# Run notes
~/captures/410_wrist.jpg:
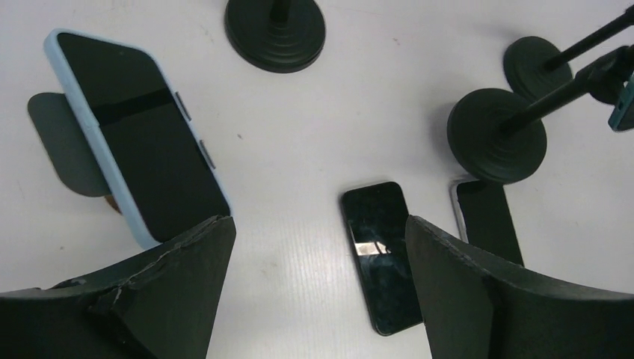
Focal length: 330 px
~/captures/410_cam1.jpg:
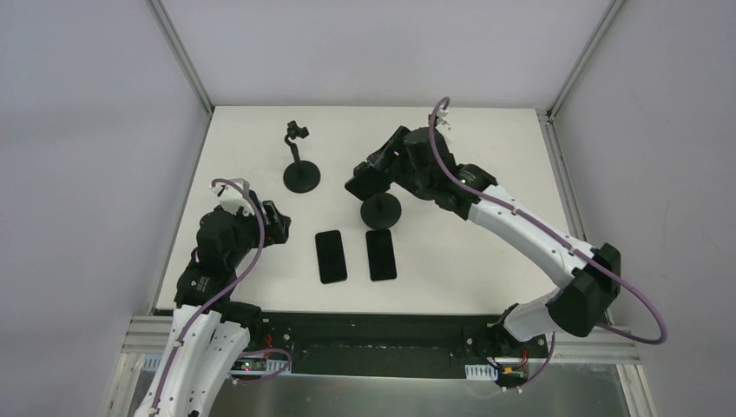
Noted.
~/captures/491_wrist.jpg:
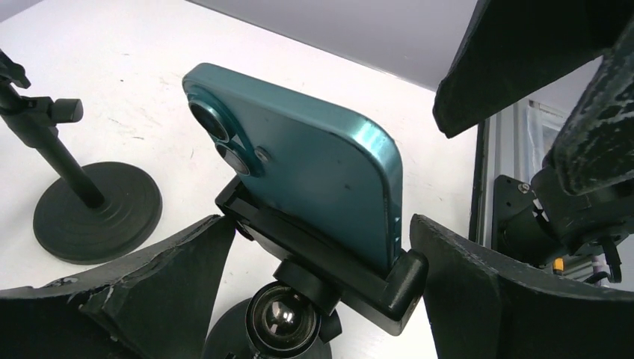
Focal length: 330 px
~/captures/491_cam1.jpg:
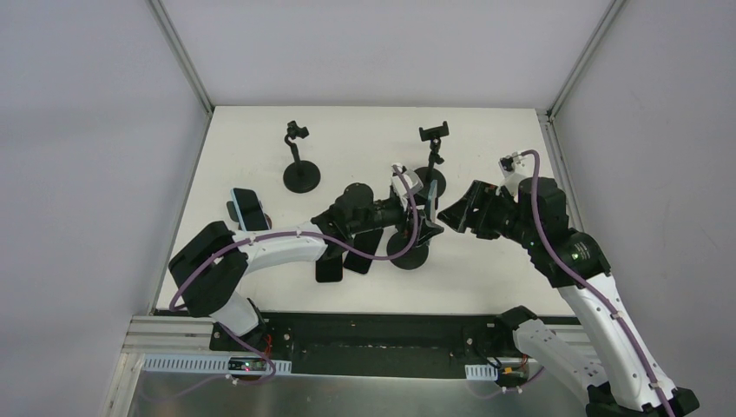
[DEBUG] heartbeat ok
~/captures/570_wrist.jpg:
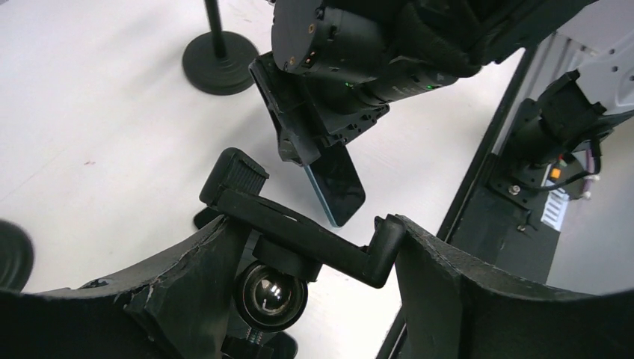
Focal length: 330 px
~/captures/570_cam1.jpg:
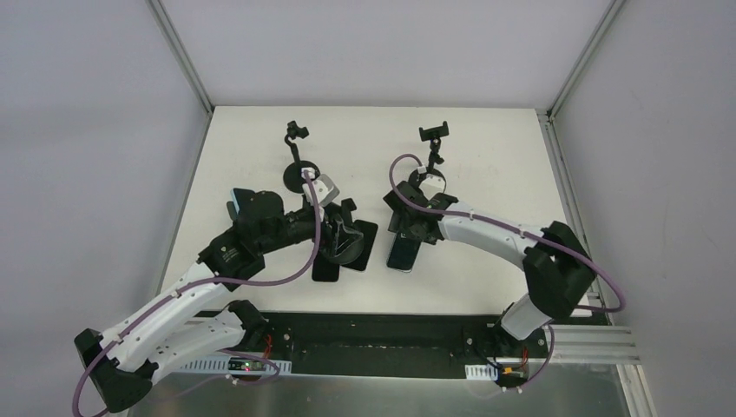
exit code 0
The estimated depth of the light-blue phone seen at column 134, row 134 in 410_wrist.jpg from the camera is 203 mm.
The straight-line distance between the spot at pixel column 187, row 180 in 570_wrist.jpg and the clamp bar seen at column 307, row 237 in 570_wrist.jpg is 332 mm.
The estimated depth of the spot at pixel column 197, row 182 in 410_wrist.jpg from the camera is 227 mm.
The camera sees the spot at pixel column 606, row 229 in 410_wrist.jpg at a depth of 425 mm.
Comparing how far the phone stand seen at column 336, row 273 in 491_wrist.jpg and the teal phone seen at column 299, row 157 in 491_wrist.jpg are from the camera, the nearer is the teal phone.
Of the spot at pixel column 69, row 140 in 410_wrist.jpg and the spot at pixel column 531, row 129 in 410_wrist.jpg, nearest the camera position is the spot at pixel column 69, row 140 in 410_wrist.jpg.
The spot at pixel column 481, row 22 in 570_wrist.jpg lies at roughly 161 mm from the camera.
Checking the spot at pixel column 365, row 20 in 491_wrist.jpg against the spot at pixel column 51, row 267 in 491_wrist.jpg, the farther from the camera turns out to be the spot at pixel column 365, row 20 in 491_wrist.jpg.
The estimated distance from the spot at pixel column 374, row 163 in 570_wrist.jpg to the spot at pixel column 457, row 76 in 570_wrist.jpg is 258 mm.
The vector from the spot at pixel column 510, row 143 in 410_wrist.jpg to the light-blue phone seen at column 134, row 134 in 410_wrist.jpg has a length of 344 mm.
